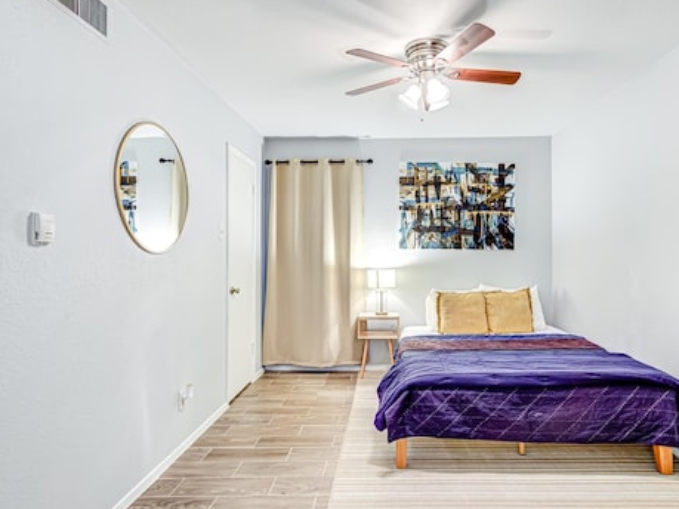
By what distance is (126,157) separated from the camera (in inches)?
102

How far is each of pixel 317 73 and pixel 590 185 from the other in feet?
8.15

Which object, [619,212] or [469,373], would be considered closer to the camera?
[469,373]

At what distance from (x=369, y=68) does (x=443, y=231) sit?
7.90 feet

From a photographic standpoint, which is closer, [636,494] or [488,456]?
[636,494]

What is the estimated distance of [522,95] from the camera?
12.4 feet

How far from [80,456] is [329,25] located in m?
2.29

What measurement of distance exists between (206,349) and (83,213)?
5.49ft

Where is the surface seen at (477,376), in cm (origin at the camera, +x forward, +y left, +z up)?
(288, -79, -70)

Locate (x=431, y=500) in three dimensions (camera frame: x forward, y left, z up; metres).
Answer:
(2.52, -0.46, -1.22)

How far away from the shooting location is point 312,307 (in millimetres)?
5290

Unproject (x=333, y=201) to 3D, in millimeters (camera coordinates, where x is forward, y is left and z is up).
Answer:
(5328, 49, 546)

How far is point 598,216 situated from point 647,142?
947mm

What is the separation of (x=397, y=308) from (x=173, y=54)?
127 inches

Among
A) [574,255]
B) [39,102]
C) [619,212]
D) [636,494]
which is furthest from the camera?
[574,255]

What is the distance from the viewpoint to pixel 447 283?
5263 millimetres

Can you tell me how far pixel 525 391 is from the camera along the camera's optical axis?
2.79m

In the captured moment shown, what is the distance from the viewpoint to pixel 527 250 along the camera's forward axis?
519cm

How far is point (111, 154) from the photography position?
2.48m

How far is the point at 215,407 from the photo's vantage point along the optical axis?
3.88 meters

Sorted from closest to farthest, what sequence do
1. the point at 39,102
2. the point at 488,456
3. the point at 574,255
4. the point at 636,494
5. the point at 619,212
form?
the point at 39,102 → the point at 636,494 → the point at 488,456 → the point at 619,212 → the point at 574,255

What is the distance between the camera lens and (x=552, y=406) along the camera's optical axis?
108 inches

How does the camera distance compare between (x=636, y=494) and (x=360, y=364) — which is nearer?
(x=636, y=494)
